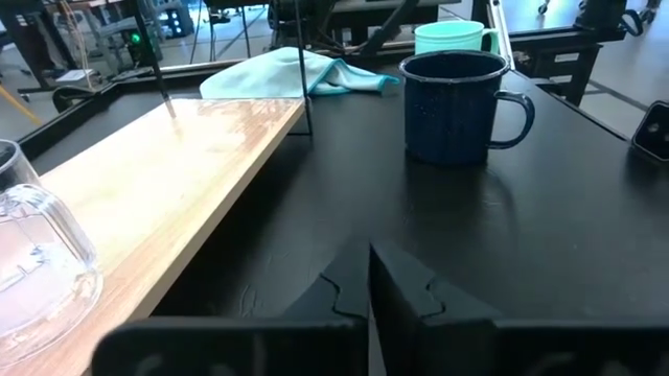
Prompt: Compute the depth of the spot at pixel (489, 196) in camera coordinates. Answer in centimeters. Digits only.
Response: 30.5

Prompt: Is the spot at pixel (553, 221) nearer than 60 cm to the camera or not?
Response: yes

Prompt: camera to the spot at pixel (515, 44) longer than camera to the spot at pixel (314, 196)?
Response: yes

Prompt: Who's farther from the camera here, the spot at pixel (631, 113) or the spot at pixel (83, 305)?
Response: spot at pixel (631, 113)

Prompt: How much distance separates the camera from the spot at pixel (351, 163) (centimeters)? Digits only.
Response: 37.0

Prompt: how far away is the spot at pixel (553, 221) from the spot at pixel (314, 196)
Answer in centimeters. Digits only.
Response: 20.5

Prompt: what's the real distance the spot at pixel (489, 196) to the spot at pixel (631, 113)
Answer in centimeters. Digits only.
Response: 214.9

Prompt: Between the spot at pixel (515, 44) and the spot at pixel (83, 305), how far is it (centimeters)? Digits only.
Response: 76.0

